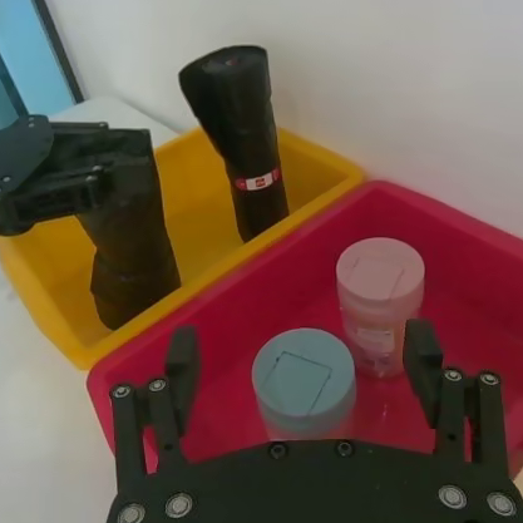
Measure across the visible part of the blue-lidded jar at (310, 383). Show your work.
Actual span ≈ 4.8 cm
Edge pixels: (252, 383), (355, 383)
Apparent span = 355 - 252 = 103 px
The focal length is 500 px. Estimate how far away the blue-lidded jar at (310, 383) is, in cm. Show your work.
Distance from the camera = focal length · actual span / apparent span = 500 · 4.8 / 103 = 23.3 cm
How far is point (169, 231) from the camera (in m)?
0.47
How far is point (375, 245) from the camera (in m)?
0.30
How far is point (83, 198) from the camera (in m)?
0.26
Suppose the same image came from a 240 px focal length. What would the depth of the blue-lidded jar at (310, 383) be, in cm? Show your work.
Distance from the camera = focal length · actual span / apparent span = 240 · 4.8 / 103 = 11.2 cm
